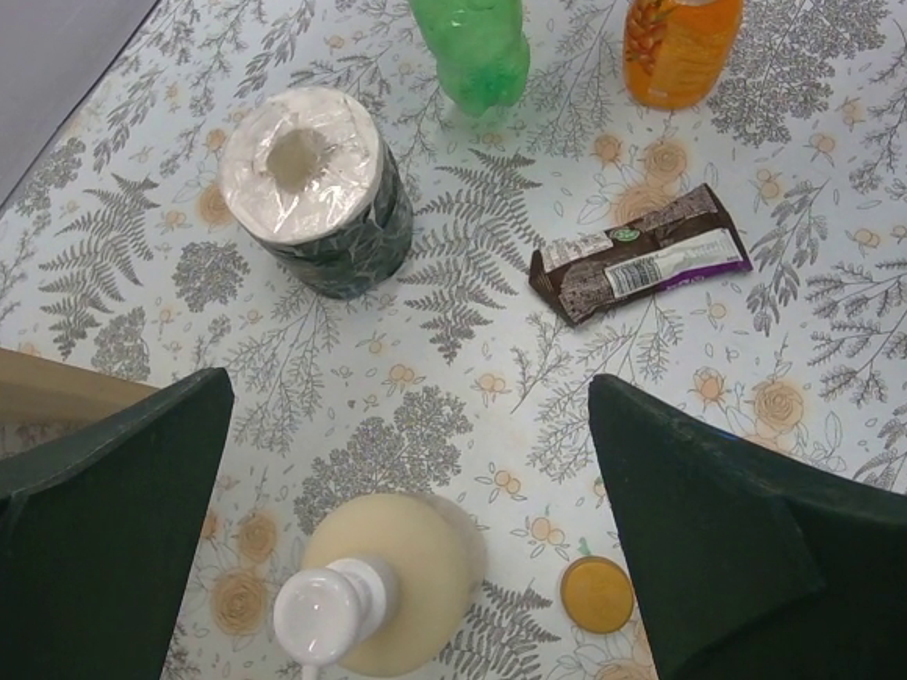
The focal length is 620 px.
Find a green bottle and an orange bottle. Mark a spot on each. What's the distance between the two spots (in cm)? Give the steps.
Green bottle: at (465, 0), depth ≈ 32.5 cm
Orange bottle: at (684, 17), depth ≈ 34.9 cm
Difference across the image ≈ 12.8 cm
Depth difference = 34.9 − 32.5 = 2.4 cm
Distance = √(difference across the image² + depth difference²) = √(12.8² + 2.4²) = 13.0 cm
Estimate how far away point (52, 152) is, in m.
0.531
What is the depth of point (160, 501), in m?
0.111
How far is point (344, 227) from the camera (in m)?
0.339
